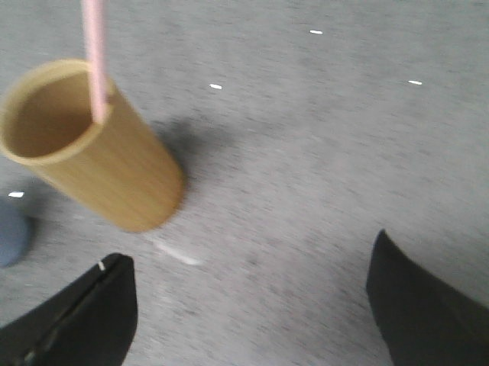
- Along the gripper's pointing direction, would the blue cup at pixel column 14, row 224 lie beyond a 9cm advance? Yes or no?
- Yes.
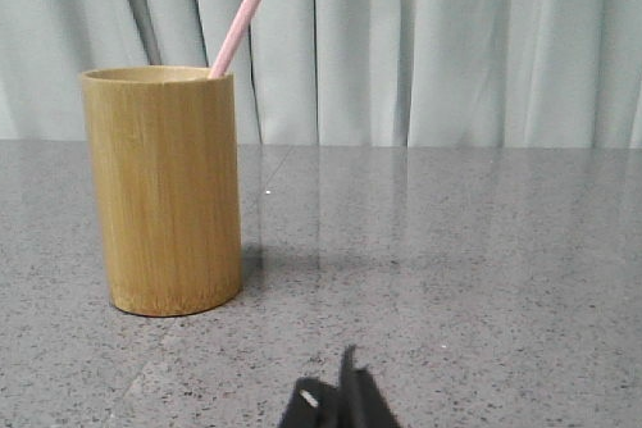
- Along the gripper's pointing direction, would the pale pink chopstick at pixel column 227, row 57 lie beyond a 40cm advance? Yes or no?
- No.
